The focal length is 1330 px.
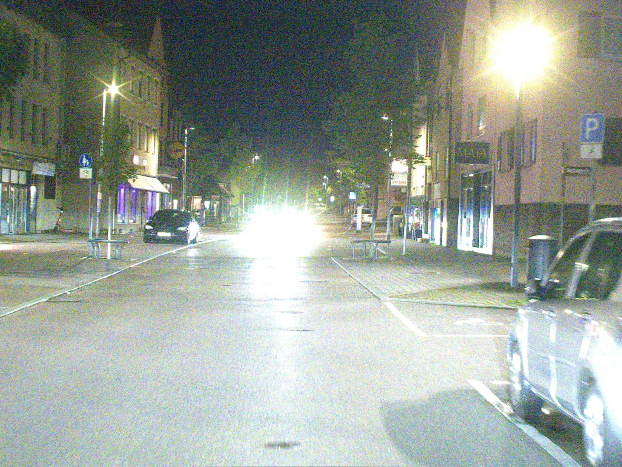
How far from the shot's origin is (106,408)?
10386 millimetres

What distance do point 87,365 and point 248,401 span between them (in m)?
2.88

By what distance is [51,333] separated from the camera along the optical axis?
16.9 meters

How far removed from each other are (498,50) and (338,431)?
40661 millimetres

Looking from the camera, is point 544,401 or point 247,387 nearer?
point 544,401

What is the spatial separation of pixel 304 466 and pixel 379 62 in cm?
3401

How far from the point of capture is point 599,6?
36.5 m

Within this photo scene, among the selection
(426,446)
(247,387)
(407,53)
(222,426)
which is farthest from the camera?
(407,53)

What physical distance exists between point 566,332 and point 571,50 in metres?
29.1

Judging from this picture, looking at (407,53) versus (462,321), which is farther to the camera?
(407,53)

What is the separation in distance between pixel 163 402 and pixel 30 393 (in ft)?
4.14

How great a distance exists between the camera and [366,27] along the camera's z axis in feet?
136

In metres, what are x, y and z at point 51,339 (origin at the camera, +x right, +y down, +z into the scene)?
(-3.14, 1.26, 16.04)

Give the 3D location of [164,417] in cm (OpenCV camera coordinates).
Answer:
(-110, 138, 1003)

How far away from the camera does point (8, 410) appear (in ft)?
33.3

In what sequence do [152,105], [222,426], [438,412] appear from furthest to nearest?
1. [152,105]
2. [438,412]
3. [222,426]

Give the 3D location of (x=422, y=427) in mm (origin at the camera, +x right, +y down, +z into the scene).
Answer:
(819, 1411, 9809)

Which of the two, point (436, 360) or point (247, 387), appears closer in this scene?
point (247, 387)

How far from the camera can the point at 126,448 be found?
342 inches

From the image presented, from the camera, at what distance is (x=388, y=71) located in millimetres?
41563

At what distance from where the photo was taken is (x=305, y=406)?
10.6 meters

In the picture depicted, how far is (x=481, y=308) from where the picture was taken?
21658mm

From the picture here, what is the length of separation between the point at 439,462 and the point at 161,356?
640 centimetres
